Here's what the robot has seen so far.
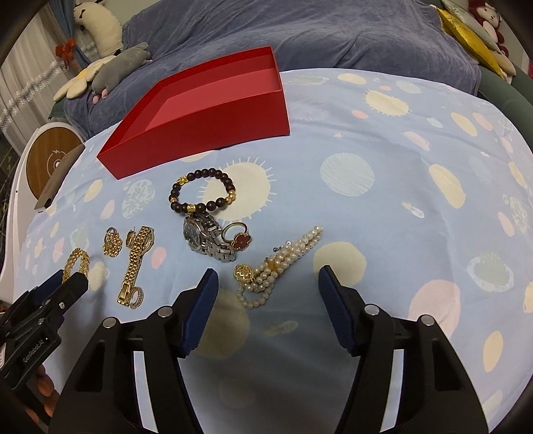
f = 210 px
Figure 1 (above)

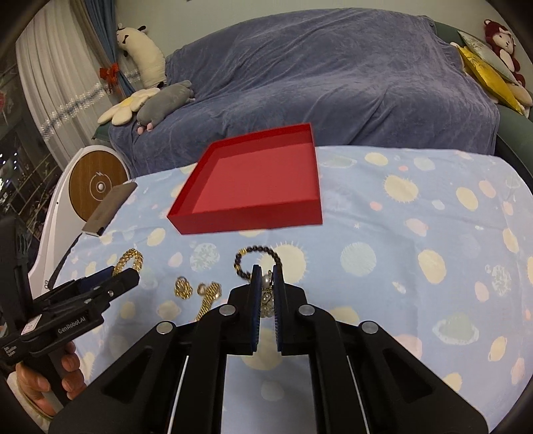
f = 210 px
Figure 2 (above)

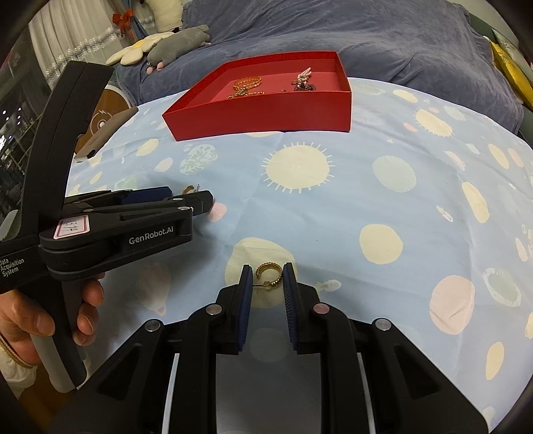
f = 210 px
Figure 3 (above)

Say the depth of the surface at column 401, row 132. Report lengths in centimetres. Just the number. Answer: 19.3
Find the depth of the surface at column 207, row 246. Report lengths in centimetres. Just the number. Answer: 15.9
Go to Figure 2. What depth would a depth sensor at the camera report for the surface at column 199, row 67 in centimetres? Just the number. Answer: 115.7
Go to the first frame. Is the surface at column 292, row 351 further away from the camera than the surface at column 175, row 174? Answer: No.
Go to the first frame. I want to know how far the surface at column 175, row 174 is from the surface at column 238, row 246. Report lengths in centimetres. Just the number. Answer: 11.8
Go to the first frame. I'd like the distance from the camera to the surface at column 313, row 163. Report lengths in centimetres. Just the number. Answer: 17.1
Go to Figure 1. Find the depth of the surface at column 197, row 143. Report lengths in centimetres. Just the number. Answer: 19.5
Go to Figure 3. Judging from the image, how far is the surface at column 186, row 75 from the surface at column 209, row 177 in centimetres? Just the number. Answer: 92.4
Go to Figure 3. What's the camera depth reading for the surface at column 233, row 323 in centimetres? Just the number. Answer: 7.3
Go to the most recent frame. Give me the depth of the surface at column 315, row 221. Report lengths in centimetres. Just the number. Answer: 15.3
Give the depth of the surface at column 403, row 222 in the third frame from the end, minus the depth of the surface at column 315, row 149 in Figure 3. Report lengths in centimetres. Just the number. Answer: -7.2
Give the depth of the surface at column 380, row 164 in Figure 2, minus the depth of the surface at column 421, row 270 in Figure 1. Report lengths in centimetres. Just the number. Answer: 22.6
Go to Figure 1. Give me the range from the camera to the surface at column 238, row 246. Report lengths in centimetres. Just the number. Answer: 13.9
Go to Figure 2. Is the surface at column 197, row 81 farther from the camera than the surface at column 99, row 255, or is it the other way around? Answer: surface at column 197, row 81
